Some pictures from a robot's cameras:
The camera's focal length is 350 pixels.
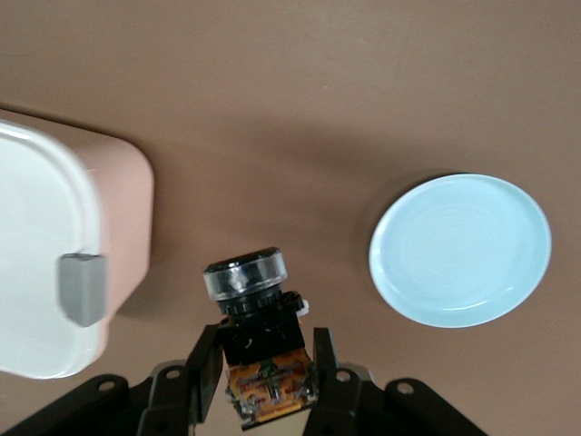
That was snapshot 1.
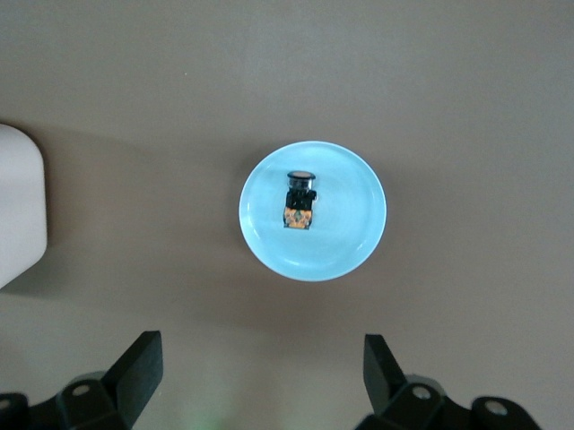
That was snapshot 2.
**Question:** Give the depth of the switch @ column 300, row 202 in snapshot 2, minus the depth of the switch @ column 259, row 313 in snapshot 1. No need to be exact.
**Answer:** 11 inches

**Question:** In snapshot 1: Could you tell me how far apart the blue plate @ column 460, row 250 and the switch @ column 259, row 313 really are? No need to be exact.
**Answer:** 13 inches

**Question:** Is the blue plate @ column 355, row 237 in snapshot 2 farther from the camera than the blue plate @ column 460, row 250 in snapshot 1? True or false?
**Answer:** true

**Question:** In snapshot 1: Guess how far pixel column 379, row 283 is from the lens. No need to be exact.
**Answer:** 16 inches

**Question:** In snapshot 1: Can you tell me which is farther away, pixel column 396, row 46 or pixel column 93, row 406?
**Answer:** pixel column 396, row 46

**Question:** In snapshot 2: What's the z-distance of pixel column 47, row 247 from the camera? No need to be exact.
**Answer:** 19 inches

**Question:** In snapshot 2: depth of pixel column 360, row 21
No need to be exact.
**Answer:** 15 inches

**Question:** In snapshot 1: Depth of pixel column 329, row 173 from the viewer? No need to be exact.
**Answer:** 15 inches

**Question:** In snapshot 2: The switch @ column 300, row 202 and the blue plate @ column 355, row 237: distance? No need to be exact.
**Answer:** 4 inches

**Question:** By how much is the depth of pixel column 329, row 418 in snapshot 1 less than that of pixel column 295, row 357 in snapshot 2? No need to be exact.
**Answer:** 17 inches

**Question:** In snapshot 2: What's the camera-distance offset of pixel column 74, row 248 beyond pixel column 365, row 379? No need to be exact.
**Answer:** 14 inches

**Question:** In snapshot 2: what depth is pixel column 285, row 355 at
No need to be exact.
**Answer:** 21 inches

